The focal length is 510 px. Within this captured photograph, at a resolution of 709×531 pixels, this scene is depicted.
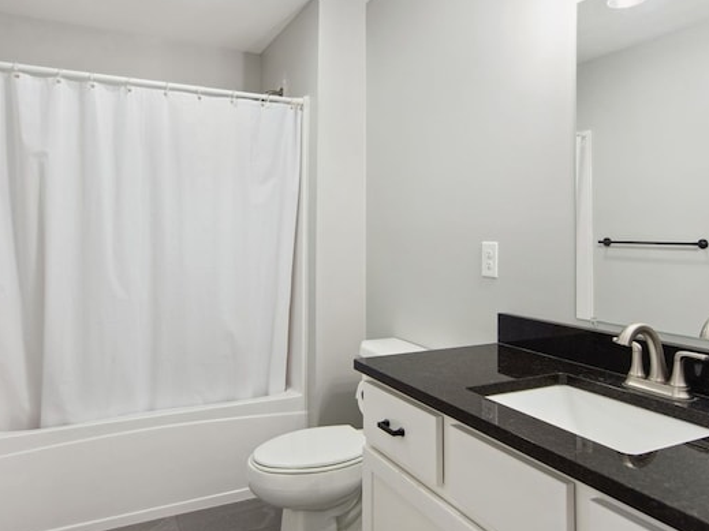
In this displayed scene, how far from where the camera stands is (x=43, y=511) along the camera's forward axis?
6.73ft

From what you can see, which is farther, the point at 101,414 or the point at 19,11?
the point at 19,11

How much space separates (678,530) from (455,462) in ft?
1.49

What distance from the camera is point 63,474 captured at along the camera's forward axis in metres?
2.09

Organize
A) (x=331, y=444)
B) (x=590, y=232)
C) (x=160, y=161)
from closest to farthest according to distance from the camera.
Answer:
(x=590, y=232) < (x=331, y=444) < (x=160, y=161)

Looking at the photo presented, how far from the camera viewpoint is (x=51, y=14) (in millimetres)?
2704

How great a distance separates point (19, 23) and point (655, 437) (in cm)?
338

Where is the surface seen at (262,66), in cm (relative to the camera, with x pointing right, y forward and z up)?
(-60, 330, 131)

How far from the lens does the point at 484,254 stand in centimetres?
180

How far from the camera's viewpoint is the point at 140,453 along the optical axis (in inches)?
87.5

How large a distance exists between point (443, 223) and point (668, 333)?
0.95 metres

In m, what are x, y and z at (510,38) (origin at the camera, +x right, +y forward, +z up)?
(0.52, 1.68, 0.76)

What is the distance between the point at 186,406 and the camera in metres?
2.41

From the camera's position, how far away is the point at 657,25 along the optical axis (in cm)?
125

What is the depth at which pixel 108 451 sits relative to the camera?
7.12 feet

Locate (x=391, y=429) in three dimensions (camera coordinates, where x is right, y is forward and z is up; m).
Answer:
(0.09, 1.23, -0.40)

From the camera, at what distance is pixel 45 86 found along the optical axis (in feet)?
6.94

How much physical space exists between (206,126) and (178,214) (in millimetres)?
447

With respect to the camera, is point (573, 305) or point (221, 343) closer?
point (573, 305)

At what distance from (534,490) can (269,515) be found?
1.75 meters

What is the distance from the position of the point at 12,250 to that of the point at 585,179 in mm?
2166

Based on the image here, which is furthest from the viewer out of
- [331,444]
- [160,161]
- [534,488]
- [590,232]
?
[160,161]

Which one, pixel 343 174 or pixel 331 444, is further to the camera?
pixel 343 174
